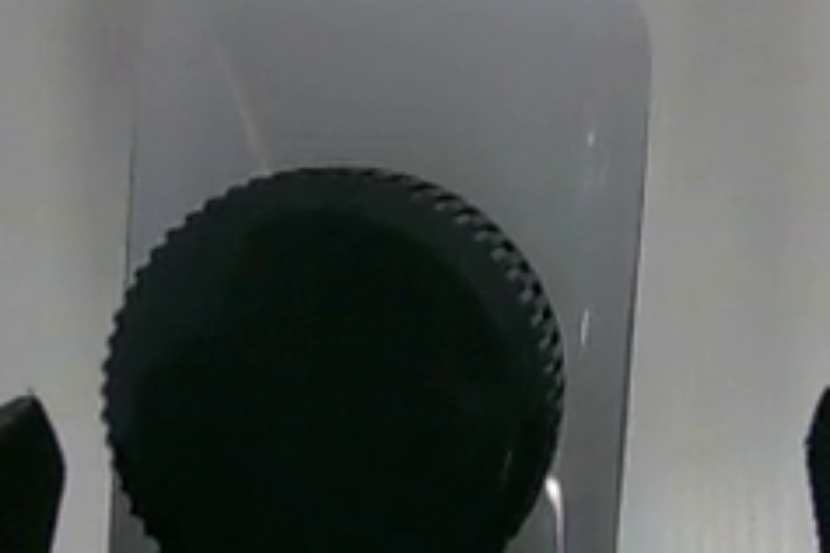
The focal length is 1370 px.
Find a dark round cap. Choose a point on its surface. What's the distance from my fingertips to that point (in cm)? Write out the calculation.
Where the fingertips would meet: pixel (429, 426), depth ~ 14.9 cm
Dark round cap: pixel (337, 365), depth ~ 10.5 cm
Forward = object depth - fingertip depth = 10.5 - 14.9 = -4.4 cm
Right of the fingertips ~ -0.6 cm
Down from the fingertips ~ -1.0 cm
Total distance = sqrt(forward**2 + right**2 + down**2) = sqrt((-4.4)**2 + (-0.6)**2 + (-1.0)**2) = 4.6 cm
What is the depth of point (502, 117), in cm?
12.1
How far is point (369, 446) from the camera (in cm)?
10.5
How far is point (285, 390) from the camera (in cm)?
10.6
